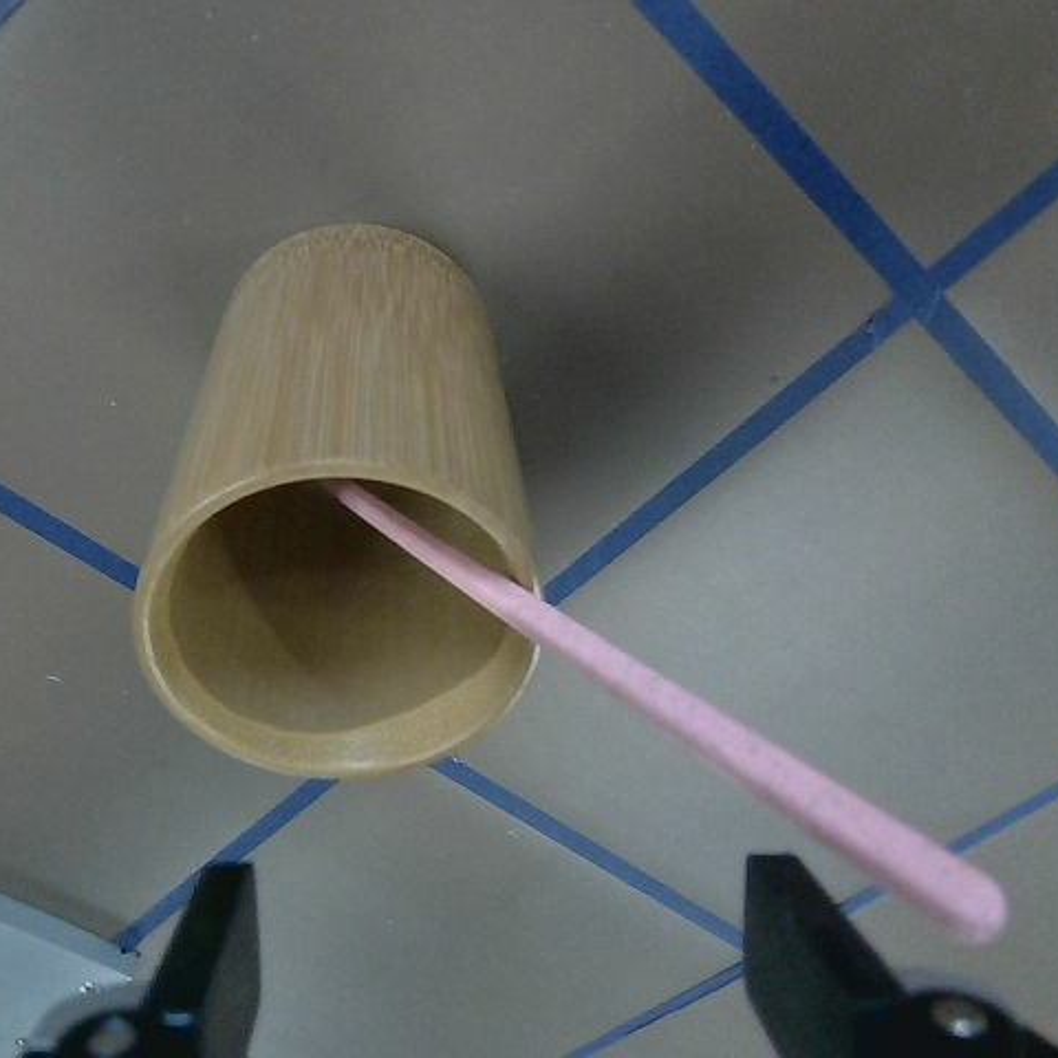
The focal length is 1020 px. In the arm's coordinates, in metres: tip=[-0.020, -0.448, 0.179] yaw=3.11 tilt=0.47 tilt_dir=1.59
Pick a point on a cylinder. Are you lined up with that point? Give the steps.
Cylinder: at (296, 640)
Going straight down, the gripper lands at: (444, 405)
Error right in the picture ≈ -0.040 m
Error up in the picture ≈ -0.021 m
Picture right, in the arm's axes = (cos(yaw), sin(yaw)) = (cos(3.11), sin(3.11)) = (-1.000, 0.032)
Picture up, in the arm's axes = (-sin(yaw), cos(yaw)) = (-0.032, -1.000)
Move = error right × picture right + error up × picture up = -0.040 × (-1.000, 0.032) + (-0.021) × (-0.032, -1.000) = (0.041, 0.020) m
New position = tip + move = (-0.020, -0.448) + (0.041, 0.020) = (0.021, -0.428) m
Distance to move = √(0.041² + 0.020²) = 0.046 m
Lined up (within 0.02 m)? 0.046 ≥ 0.02, so no
